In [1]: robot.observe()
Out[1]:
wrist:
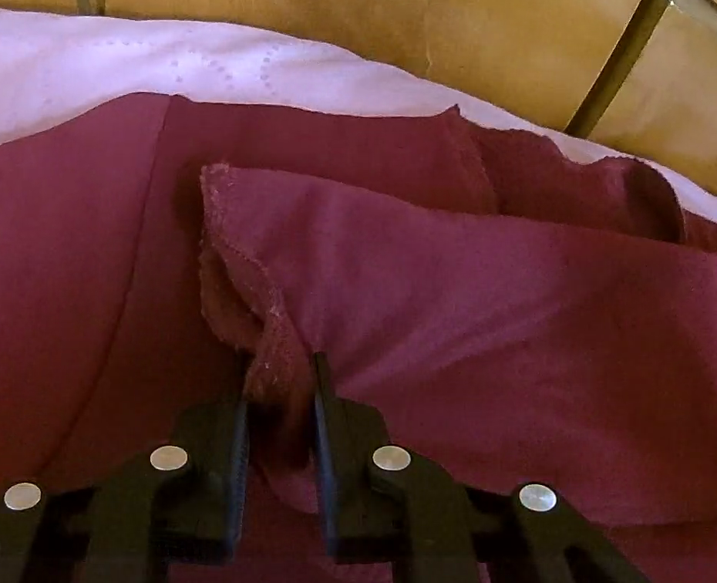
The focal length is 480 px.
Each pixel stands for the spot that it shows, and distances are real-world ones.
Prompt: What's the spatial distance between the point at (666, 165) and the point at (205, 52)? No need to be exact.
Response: roughly 39 centimeters

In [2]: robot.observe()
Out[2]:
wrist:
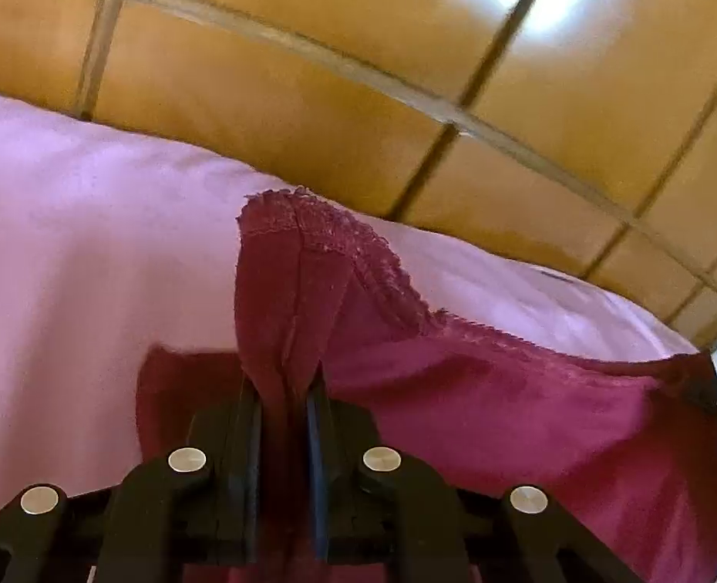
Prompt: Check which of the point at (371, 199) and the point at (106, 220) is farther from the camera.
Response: the point at (371, 199)

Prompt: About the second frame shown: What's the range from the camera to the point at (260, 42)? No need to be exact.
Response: roughly 40 centimeters

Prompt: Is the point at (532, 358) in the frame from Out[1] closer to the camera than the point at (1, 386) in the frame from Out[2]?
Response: yep

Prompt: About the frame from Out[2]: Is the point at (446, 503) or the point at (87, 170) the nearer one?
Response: the point at (446, 503)

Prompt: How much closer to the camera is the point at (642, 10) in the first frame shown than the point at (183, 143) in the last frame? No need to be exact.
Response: 17 centimeters

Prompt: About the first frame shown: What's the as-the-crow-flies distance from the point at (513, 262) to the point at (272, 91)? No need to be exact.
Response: roughly 13 centimeters

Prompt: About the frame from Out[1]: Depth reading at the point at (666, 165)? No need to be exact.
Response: roughly 36 centimeters

